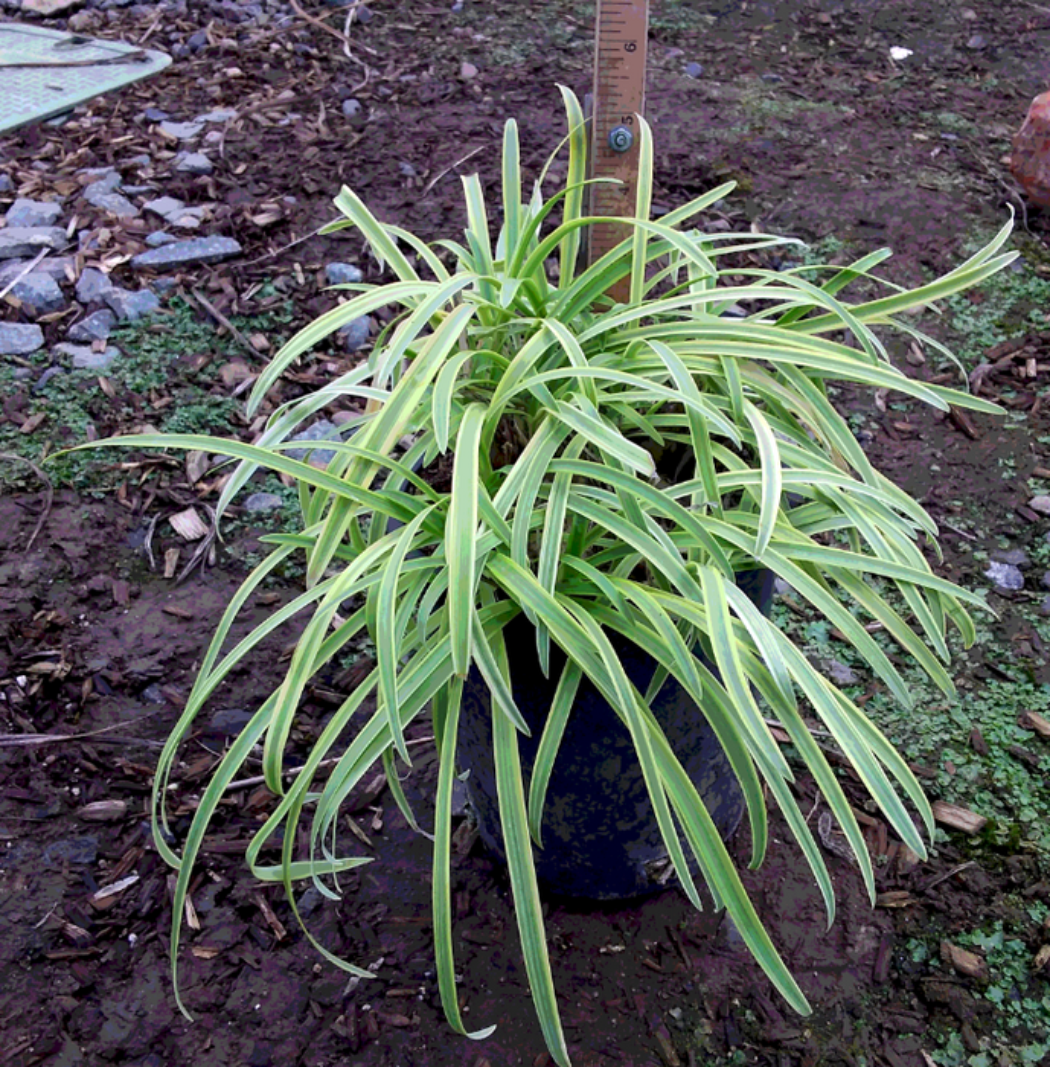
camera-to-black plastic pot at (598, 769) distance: 79.4 centimeters
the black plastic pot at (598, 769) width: 14.9 centimeters
